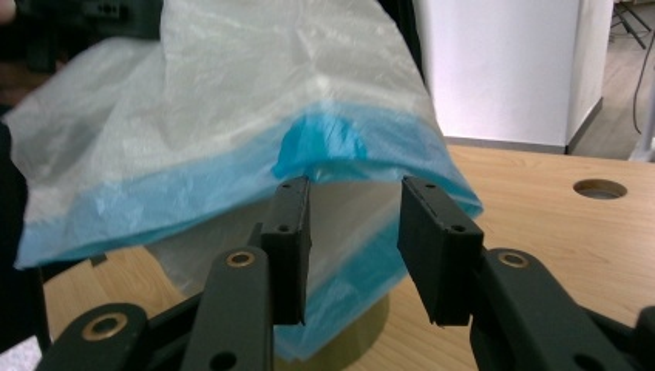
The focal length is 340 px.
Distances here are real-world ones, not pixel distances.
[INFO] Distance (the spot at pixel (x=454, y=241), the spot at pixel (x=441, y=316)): 1.9 centimeters
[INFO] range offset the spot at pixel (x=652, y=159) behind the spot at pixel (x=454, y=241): 137.7 centimeters
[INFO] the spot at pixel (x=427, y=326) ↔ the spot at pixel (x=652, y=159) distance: 178.3 centimeters
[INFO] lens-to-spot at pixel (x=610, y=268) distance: 29.2 centimeters
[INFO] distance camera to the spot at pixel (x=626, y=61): 271.8 centimeters
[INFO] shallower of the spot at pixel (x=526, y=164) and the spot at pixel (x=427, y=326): the spot at pixel (x=427, y=326)
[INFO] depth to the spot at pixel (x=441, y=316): 7.6 centimeters
